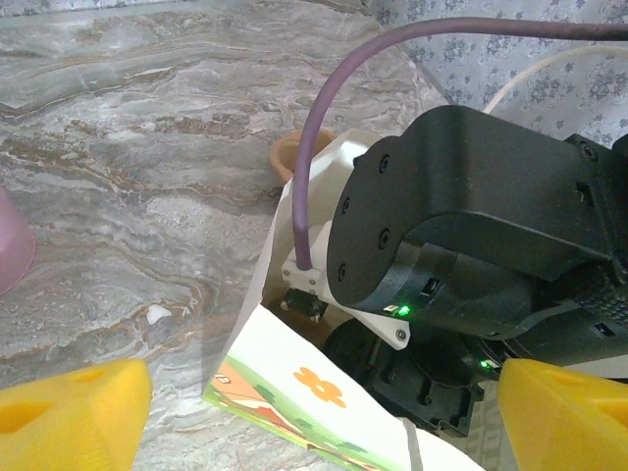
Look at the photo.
How far do I shift left or right to line up with the pink cup? Use a full sentence.
The off-center distance of the pink cup from the gripper centerline is 10.3 inches left.
How far in front of the tool tip does the pink cup sit along the gripper's pointing direction, ignoring sideways offset? Use a full sentence.
The remaining forward travel before the fingers are even with the pink cup is 8.7 inches.
